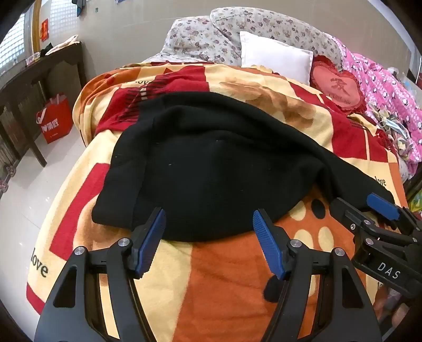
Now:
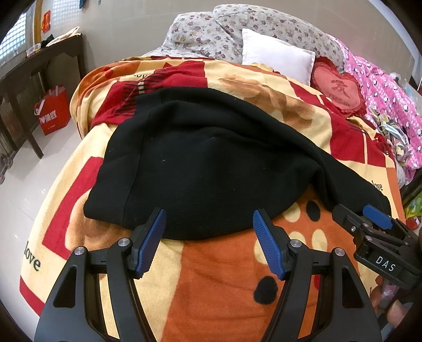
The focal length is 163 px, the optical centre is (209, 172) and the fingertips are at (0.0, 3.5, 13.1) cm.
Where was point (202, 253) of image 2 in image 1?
[212, 254]
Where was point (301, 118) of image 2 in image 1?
[303, 118]
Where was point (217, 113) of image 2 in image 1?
[221, 117]
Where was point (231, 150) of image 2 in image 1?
[236, 152]
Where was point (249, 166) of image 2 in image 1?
[254, 167]
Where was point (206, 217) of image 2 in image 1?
[215, 218]
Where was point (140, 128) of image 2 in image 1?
[145, 133]
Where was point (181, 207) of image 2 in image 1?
[190, 210]
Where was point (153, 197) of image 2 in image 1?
[162, 201]
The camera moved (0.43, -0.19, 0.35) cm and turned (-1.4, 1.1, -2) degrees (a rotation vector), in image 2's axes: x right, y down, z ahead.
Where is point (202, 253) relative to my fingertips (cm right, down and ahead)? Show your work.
Same point in image 1: (212, 254)
Lens distortion: small
Corrected for the turn = (212, 254) rotated by (1.4, -1.1, 2) degrees = (206, 249)
Shift in x = 206 - 202 = 4 px, too small to triangulate
Estimated depth ≈ 14.9 cm
Right of the camera ≈ -0.7 cm
Down from the camera ≈ 8.2 cm
From the fingertips = (right, down, depth) - fingertips = (-0.7, 8.2, 14.9) - (0.0, 3.5, 13.1) = (-0.7, 4.7, 1.8) cm
Between the fingers? no
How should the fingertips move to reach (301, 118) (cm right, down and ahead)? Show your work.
Same point in image 1: (303, 118)
Lens distortion: too large to triangulate
Estimated depth ≈ 25.9 cm
Right of the camera ≈ 17.5 cm
Down from the camera ≈ -10.2 cm
From the fingertips = (right, down, depth) - fingertips = (17.5, -10.2, 25.9) - (0.0, 3.5, 13.1) = (17.5, -13.7, 12.8) cm
Between the fingers? no
